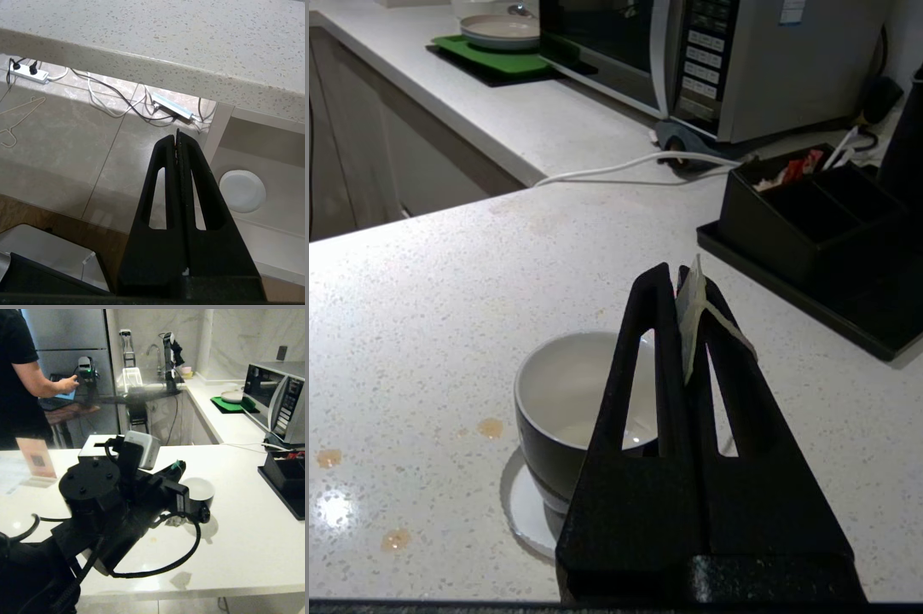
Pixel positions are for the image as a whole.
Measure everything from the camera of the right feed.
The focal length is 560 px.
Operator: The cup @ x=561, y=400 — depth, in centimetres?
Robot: 34.2 centimetres
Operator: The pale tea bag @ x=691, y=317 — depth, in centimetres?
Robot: 10.7 centimetres
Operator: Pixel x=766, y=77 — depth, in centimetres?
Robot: 75.3 centimetres
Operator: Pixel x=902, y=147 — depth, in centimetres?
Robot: 60.5 centimetres
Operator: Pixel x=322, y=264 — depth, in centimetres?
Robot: 53.9 centimetres
